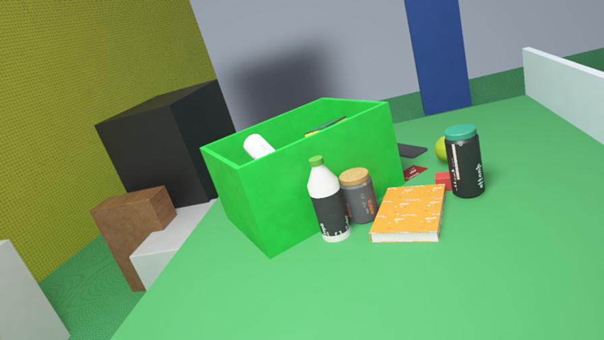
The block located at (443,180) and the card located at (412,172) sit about 0.152 metres from each other.
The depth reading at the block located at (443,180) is 0.909 metres.
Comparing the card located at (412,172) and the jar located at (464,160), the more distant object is the card.
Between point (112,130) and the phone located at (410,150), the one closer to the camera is the phone located at (410,150).
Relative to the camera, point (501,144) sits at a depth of 1.066 metres.
